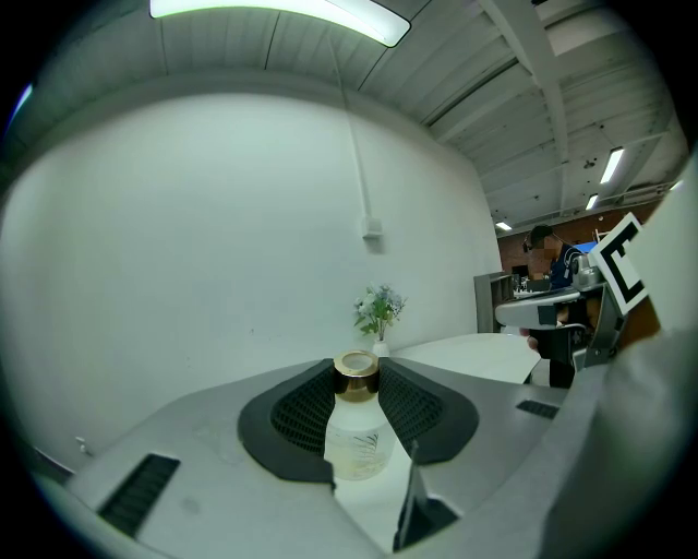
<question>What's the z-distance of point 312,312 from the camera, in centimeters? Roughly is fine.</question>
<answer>58</answer>
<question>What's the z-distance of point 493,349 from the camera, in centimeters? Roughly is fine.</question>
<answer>51</answer>
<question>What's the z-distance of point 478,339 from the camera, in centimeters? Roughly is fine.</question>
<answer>64</answer>
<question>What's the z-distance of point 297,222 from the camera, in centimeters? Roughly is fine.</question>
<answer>59</answer>
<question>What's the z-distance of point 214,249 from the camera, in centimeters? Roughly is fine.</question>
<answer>45</answer>
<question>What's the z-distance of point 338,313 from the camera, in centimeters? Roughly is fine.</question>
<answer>62</answer>
